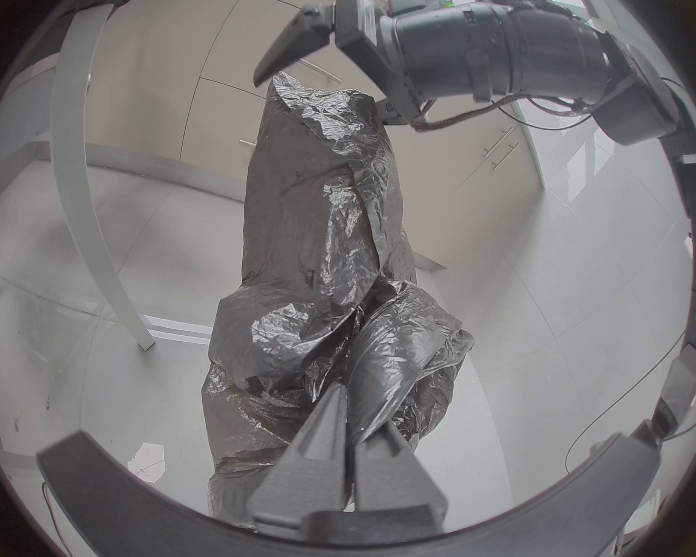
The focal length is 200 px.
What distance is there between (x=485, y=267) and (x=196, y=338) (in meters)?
1.140

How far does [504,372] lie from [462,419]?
12.95 inches

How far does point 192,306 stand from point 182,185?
437mm

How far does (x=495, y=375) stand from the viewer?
707 mm

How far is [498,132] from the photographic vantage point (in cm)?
45.2

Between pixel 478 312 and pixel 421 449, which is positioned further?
pixel 478 312

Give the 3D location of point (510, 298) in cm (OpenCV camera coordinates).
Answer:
(74.1, 8.8, 73.2)

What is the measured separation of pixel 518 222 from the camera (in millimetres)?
736

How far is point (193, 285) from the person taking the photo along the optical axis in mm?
347

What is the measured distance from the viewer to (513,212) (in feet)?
2.488

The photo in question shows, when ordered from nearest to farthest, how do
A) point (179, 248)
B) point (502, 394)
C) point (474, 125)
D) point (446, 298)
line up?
point (179, 248) → point (474, 125) → point (502, 394) → point (446, 298)

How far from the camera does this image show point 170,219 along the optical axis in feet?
1.266

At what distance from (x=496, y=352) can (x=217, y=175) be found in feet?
4.129

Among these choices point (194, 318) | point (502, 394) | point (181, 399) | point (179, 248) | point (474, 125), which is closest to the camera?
point (181, 399)

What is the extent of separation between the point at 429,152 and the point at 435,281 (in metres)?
0.767

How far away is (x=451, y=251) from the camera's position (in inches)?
36.47

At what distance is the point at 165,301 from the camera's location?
29.2 centimetres

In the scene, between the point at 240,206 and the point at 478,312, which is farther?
the point at 478,312

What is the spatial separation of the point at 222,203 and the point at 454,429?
1.048m

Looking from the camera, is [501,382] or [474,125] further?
[501,382]

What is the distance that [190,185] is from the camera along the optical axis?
48.0 cm

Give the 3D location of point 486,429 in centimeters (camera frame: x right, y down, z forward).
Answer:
(58.2, 62.3, 57.5)

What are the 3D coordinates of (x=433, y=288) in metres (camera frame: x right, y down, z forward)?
(0.487, 0.054, 1.054)
